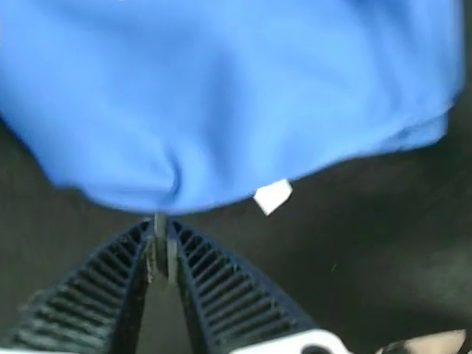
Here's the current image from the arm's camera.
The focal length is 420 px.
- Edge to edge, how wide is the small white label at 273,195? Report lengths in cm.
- 1.1 cm.
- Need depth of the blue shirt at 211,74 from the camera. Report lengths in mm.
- 172 mm.
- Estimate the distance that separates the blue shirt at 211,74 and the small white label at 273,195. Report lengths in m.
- 0.061 m.
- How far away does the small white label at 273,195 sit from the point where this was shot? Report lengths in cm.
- 19.0 cm.
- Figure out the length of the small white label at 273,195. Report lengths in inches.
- 0.7 in.
